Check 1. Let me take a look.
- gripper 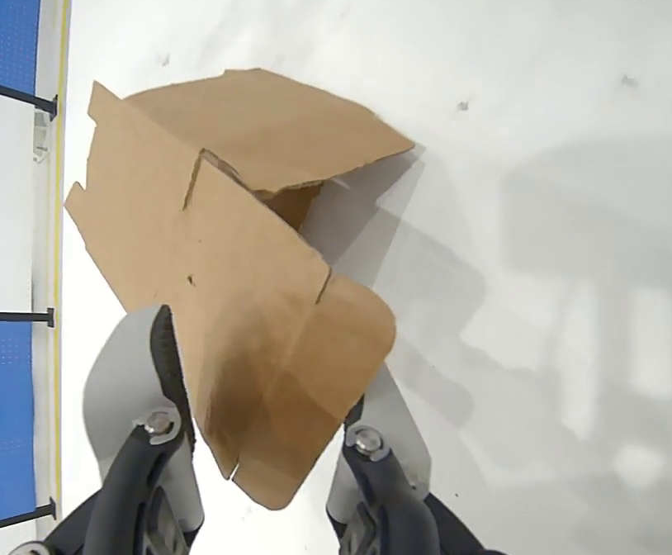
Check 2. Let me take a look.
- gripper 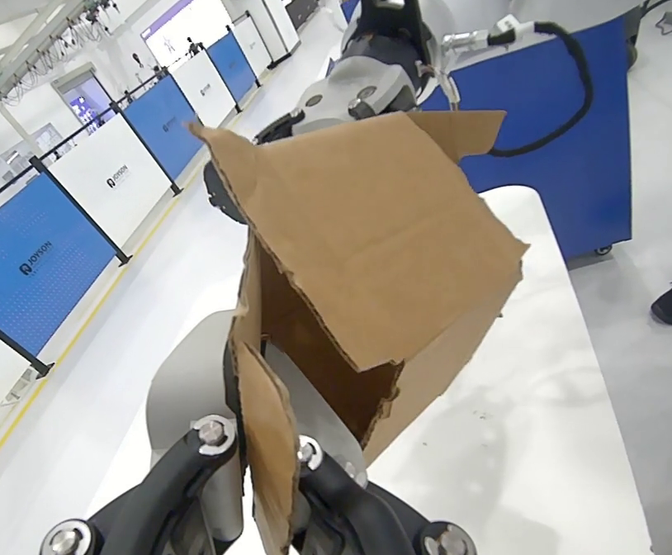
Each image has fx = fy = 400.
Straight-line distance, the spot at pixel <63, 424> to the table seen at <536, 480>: 2.367 meters.
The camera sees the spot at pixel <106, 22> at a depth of 5.655 meters.
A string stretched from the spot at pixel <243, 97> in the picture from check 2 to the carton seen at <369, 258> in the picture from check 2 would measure 6.156 meters.
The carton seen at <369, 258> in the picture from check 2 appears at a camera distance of 0.096 meters.
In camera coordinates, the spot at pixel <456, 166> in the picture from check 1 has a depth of 0.163 meters.
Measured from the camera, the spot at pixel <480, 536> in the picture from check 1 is 0.139 meters away.
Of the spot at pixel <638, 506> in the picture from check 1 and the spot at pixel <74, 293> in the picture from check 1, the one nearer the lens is the spot at pixel <638, 506> in the picture from check 1.
